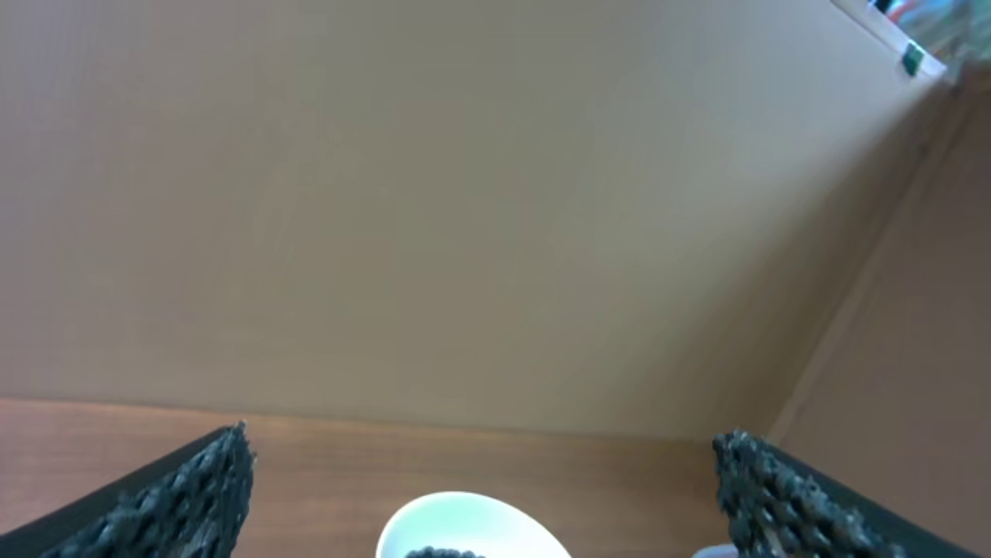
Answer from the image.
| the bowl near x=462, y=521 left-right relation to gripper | Left. |
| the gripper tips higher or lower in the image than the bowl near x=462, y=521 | Higher. |
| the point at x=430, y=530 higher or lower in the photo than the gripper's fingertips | Lower. |
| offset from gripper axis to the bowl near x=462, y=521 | Left 1.2 inches and down 12.2 inches. |
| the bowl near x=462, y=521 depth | 17.3 inches. |
